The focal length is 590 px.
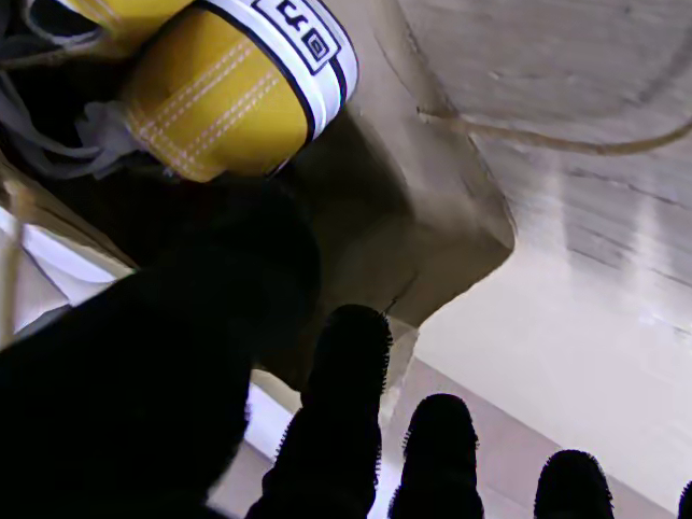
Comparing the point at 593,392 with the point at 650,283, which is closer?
the point at 650,283

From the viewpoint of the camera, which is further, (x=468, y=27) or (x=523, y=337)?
(x=523, y=337)

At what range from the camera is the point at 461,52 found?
0.16 meters

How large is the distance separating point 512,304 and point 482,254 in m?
0.05

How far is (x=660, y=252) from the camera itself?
17.6 centimetres

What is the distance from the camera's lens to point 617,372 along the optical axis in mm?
256

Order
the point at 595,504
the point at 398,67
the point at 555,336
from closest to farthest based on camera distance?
the point at 595,504, the point at 398,67, the point at 555,336

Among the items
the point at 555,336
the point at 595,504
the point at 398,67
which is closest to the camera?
the point at 595,504

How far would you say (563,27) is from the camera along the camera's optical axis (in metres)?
0.14

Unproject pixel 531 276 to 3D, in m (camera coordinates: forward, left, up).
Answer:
(0.237, -0.076, -0.007)

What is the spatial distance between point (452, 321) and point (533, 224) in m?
0.13

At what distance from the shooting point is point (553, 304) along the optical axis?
24.3cm

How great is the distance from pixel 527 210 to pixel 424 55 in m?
0.07

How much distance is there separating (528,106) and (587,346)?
0.437 ft

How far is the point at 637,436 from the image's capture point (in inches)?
11.66

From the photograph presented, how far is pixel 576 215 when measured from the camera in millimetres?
188

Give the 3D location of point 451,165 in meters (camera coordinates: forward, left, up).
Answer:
(0.212, -0.039, 0.034)

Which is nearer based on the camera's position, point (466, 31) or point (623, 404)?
point (466, 31)

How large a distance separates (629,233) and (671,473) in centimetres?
19.7

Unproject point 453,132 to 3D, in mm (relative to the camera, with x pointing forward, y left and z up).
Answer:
(196, -36, 42)

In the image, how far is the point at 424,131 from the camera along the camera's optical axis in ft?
0.68

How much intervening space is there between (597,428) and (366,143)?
21.2 centimetres

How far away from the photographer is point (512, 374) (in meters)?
0.34
